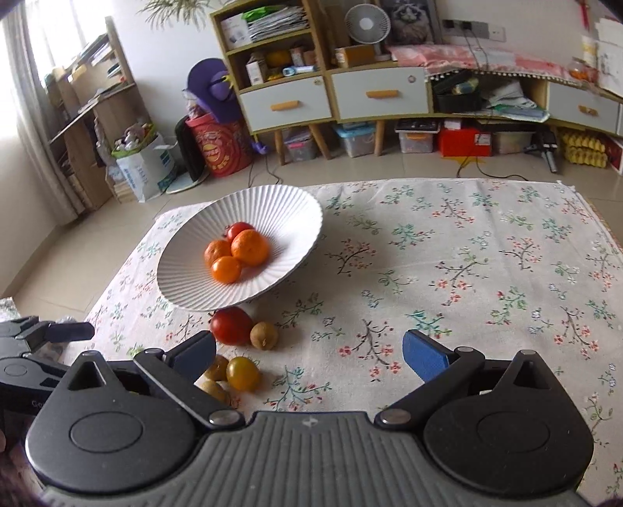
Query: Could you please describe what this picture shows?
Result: A robot gripper reaches over a table with a floral cloth, where a white dish and several pieces of produce sit, with drawers and shelves in the room behind.
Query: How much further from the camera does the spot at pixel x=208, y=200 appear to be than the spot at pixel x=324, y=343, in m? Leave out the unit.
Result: 1.020
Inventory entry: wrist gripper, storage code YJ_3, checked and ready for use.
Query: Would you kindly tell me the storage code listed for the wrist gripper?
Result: YJ_3
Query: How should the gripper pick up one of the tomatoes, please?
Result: Gently, with a light grip.
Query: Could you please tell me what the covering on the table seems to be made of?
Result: It seems to be made of fabric.
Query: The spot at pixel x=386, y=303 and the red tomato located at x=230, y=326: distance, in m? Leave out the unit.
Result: 0.144
